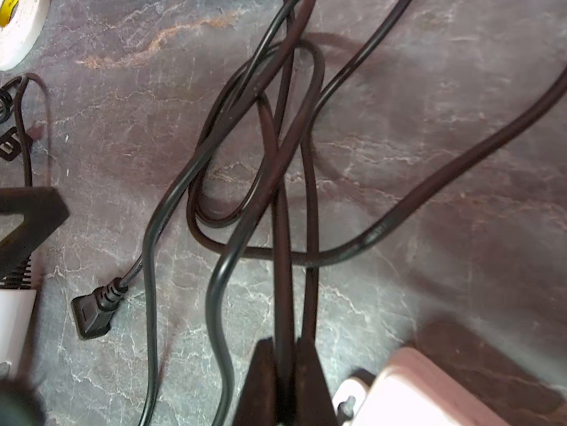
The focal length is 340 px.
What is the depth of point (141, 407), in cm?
20.6
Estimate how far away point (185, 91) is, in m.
0.234
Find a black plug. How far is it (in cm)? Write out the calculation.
Location: (94, 308)
Endpoints: (93, 291), (110, 325)
Apparent size = √((110 − 93)² + (325 − 291)²) = 38 px
Real size ≈ 2.4 cm
Distance from the camera = focal length × real size ÷ apparent size = 340 × 2.4 ÷ 38 = 21.5 cm
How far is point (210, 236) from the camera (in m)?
0.204
